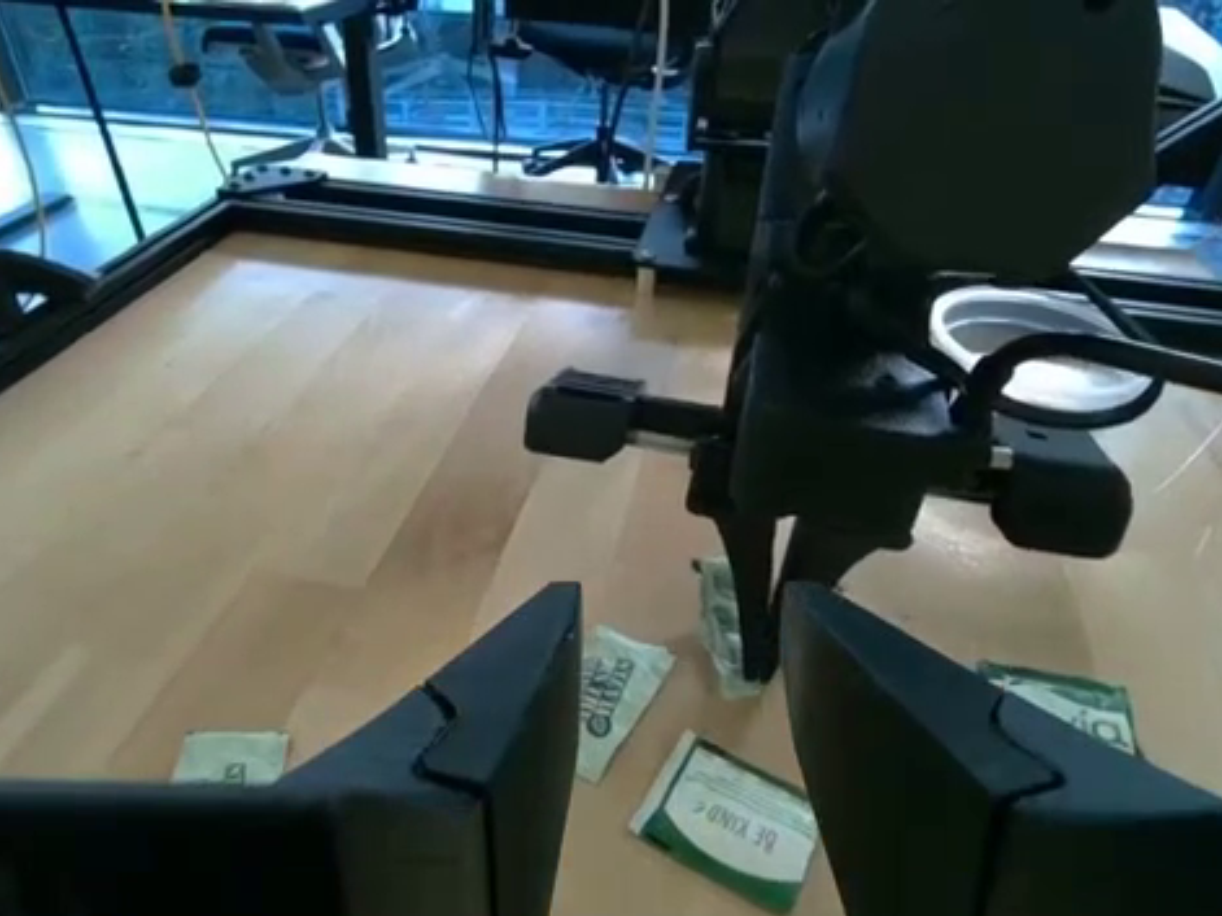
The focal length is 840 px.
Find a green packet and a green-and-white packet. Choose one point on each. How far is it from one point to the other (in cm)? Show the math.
Green packet: at (725, 816), depth ≈ 26.1 cm
Green-and-white packet: at (224, 756), depth ≈ 27.2 cm
Offset across the image ≈ 16.2 cm
Depth offset = 27.2 − 26.1 = 1.1 cm
Distance = √(offset across the image² + depth offset²) = √(16.2² + 1.1²) = 16.2 cm
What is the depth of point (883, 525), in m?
0.216
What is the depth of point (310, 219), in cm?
61.5
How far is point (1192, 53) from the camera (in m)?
0.823
